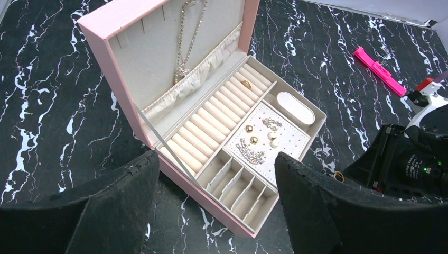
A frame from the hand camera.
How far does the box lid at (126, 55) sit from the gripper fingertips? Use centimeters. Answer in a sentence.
The distance from the fingertips to the box lid at (126, 55) is 11.9 centimeters.

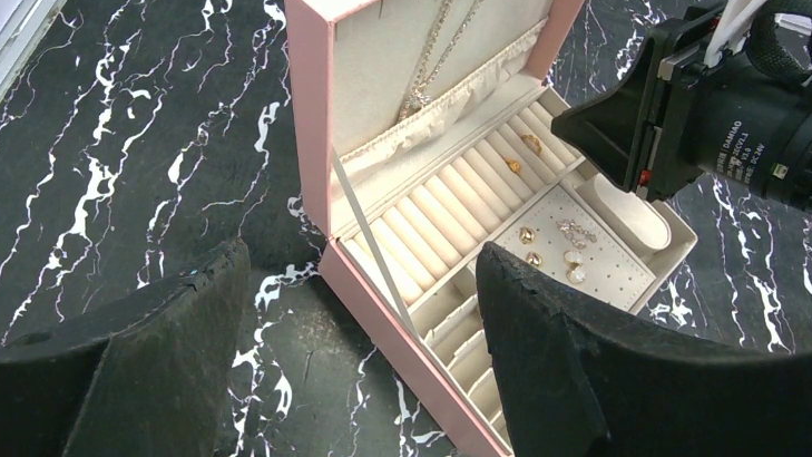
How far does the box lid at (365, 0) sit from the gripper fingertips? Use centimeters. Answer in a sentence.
The distance from the fingertips to the box lid at (365, 0) is 9.1 centimeters.

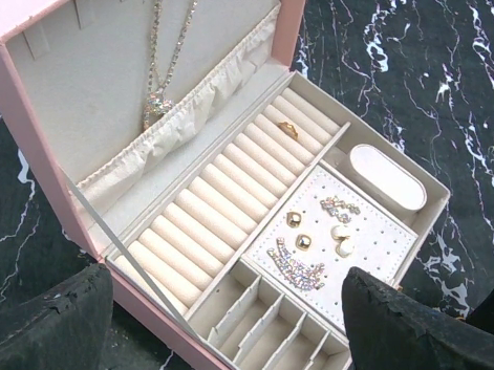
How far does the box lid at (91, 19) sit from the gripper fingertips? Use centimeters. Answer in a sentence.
The distance from the fingertips to the box lid at (91, 19) is 12.9 centimeters.

